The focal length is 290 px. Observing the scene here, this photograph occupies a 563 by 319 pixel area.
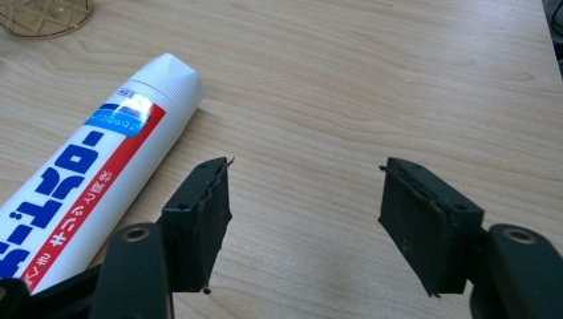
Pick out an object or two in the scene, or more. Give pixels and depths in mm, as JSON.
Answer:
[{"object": "white toothpaste tube", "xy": [100, 173], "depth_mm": 130}]

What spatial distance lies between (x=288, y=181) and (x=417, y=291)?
0.082 metres

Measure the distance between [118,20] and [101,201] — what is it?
193mm

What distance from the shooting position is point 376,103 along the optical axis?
199mm

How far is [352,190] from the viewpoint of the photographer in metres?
0.161

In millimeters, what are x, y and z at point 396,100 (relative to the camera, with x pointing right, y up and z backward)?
(81, 41, -201)

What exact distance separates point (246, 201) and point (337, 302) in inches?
2.61

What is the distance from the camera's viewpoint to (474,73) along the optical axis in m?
0.219

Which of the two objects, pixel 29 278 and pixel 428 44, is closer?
pixel 29 278

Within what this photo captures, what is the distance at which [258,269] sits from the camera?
137mm

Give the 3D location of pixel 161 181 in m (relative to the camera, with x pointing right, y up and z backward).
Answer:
(-0.067, -0.012, -0.161)

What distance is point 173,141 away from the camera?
0.161 meters

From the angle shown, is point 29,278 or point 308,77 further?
point 308,77

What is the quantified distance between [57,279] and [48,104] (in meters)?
0.131

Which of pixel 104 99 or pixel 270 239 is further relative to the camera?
pixel 104 99

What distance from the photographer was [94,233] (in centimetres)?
12.7

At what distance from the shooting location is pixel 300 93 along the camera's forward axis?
0.202 m

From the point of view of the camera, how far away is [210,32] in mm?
240
